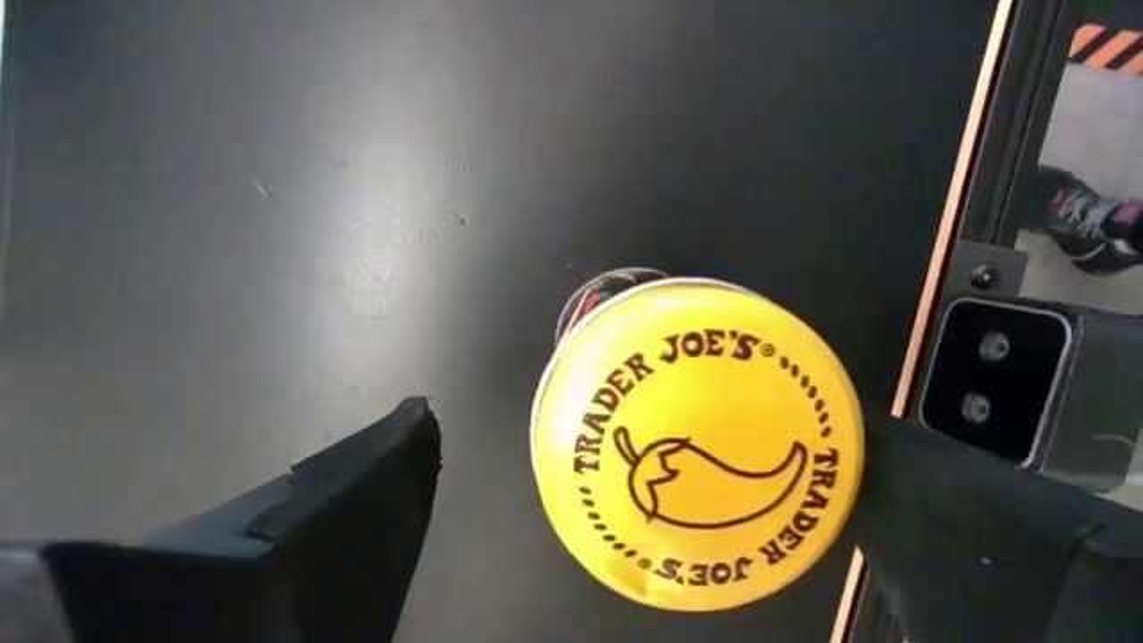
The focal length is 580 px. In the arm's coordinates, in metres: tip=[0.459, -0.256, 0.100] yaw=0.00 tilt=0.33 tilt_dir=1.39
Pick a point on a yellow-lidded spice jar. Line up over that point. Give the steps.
Yellow-lidded spice jar: pixel (695, 454)
Spot straight below the gripper: (630, 428)
Error right in the image ≈ 0.005 m
Error up in the image ≈ 0.002 m
Image right, in the arm's axes = (cos(yaw), sin(yaw)) = (cos(0.00), sin(0.00)) = (1.000, 0.000)
Image up, in the arm's axes = (-sin(yaw), cos(yaw)) = (0.000, 1.000)
Move = error right × image right + error up × image up = 0.005 × (1.000, 0.000) + 0.002 × (0.000, 1.000) = (0.005, 0.002) m
Goal = tip + move = (0.459, -0.256) + (0.005, 0.002) = (0.464, -0.254) m
Length of the move = √(0.005² + 0.002²) = 0.005 m
Lined up before moving (within 0.02 m)? 0.005 < 0.02, so yes
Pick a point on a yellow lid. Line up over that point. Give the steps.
Yellow lid: pixel (854, 474)
Spot straight below the gripper: (630, 428)
Error right in the image ≈ 0.028 m
Error up in the image ≈ -0.001 m
Image right, in the arm's axes = (cos(yaw), sin(yaw)) = (cos(0.00), sin(0.00)) = (1.000, 0.000)
Image up, in the arm's axes = (-sin(yaw), cos(yaw)) = (0.000, 1.000)
Move = error right × image right + error up × image up = 0.028 × (1.000, 0.000) + (-0.001) × (0.000, 1.000) = (0.028, -0.001) m
Goal = tip + move = (0.459, -0.256) + (0.028, -0.001) = (0.487, -0.257) m
Length of the move = √(0.028² + (-0.001)²) = 0.028 m
Lined up before moving (within 0.02 m)? 0.028 ≥ 0.02, so no
